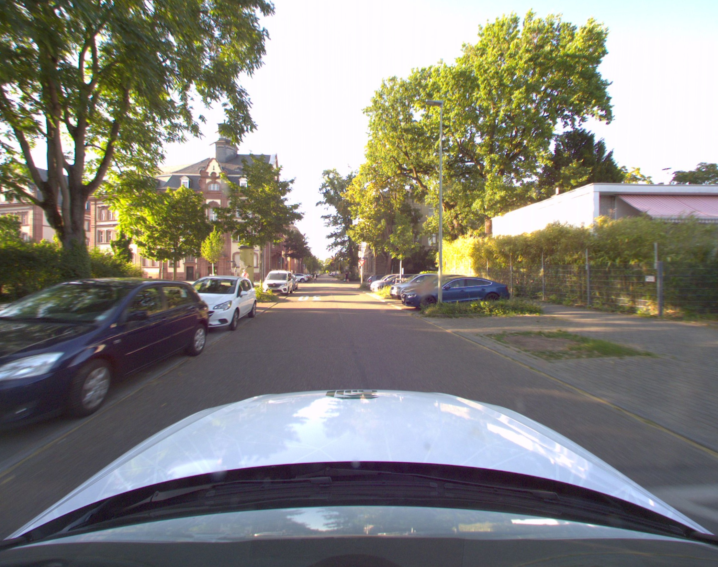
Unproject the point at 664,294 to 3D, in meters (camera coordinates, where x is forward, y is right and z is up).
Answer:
(10.21, 9.50, -0.33)

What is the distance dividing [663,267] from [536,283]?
5.78m

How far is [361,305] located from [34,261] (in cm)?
1466

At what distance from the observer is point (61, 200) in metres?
13.8

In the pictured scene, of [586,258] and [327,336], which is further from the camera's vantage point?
[586,258]

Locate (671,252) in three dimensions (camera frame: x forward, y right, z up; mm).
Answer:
(10988, 10507, 1062)

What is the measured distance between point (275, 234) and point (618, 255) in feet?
54.6

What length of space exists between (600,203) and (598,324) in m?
12.3

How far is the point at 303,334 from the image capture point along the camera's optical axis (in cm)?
809

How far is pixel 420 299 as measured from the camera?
13.5m

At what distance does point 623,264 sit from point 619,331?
4557mm

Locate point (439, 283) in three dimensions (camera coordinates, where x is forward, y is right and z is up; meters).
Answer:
(12.26, 3.06, 0.00)

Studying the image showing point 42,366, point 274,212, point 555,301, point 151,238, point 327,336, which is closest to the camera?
point 42,366

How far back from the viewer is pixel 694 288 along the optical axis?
10468 millimetres

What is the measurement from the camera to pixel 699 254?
1091 centimetres

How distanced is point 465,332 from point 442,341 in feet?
4.20

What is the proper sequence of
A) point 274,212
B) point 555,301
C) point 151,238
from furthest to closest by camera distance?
point 151,238 → point 274,212 → point 555,301

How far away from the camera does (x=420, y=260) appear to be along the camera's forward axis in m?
53.1

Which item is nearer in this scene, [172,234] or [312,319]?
[312,319]

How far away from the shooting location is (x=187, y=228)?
3200cm

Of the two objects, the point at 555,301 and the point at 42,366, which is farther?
the point at 555,301

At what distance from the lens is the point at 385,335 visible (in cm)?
803

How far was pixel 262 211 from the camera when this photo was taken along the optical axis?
16905mm
